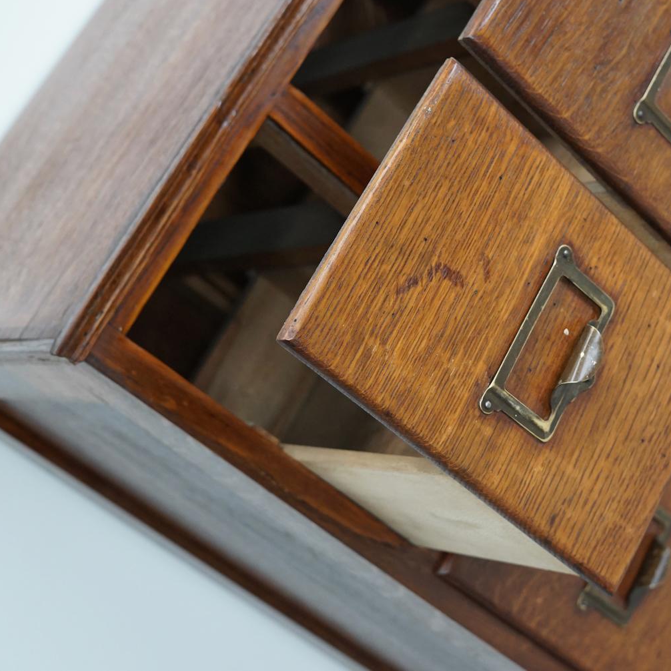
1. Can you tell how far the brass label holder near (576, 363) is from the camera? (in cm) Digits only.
71.4
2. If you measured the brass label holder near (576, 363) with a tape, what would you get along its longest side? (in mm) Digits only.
73
